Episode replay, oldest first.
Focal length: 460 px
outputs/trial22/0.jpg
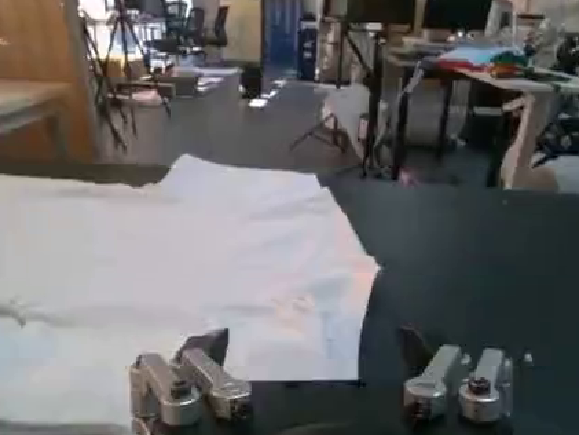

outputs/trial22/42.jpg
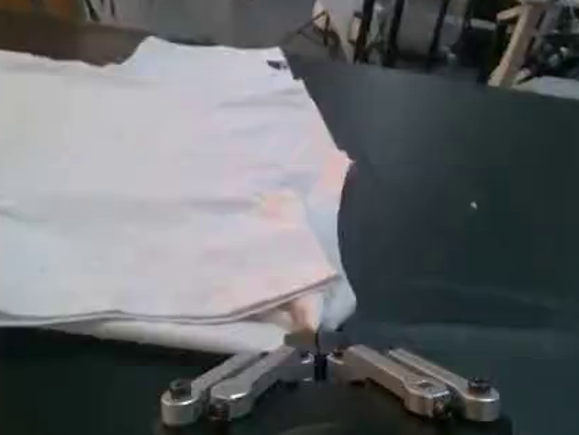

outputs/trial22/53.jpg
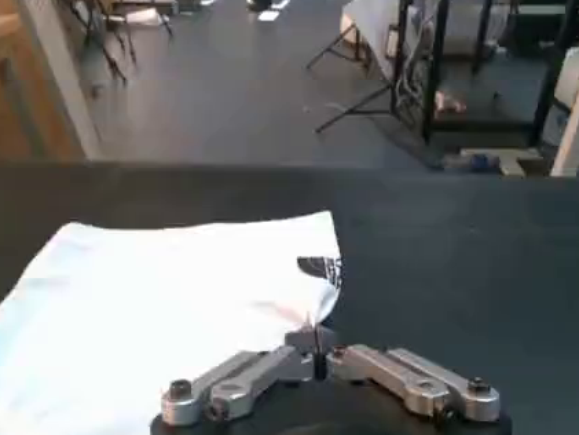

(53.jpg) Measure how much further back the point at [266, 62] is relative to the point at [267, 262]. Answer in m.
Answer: 3.15
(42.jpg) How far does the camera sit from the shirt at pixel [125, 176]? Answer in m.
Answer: 0.34
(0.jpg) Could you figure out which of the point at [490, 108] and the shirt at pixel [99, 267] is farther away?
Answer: point at [490, 108]
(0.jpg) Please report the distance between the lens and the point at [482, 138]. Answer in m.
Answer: 3.83
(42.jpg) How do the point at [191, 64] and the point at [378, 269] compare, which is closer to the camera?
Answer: point at [378, 269]
